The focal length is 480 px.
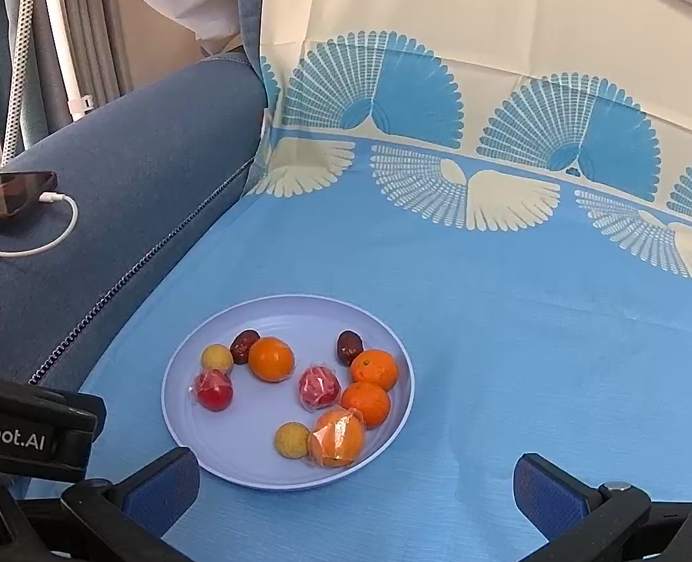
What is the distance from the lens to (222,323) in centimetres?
43.3

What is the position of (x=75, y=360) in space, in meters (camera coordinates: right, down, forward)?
(-0.241, 0.064, 0.380)

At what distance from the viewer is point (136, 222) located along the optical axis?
1.528 feet

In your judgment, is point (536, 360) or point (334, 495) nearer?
point (334, 495)

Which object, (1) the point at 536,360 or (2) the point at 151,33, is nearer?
(1) the point at 536,360

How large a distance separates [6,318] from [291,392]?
24.6 cm

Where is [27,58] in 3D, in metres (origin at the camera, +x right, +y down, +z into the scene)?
(-0.540, -0.401, 0.637)

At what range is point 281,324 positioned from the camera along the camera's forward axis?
0.446m

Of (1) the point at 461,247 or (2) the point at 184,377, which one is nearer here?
(2) the point at 184,377

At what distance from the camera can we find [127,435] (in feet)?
1.135

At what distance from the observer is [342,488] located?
12.60 inches

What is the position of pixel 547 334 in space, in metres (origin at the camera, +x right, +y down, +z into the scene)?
(0.197, 0.049, 0.445)

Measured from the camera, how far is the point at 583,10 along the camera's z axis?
545mm

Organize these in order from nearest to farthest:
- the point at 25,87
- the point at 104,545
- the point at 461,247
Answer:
the point at 104,545 → the point at 461,247 → the point at 25,87

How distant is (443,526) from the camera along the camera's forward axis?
293mm

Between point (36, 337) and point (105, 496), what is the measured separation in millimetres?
335

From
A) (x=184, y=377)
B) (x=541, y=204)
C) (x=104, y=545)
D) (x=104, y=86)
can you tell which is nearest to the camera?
(x=104, y=545)

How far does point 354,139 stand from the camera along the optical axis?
71.5 cm

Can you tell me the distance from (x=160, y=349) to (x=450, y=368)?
0.861ft

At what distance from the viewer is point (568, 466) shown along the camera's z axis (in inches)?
12.84

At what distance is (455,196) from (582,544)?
2.029 ft

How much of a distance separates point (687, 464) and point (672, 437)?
0.098 ft

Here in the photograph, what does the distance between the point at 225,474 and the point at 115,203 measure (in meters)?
0.286
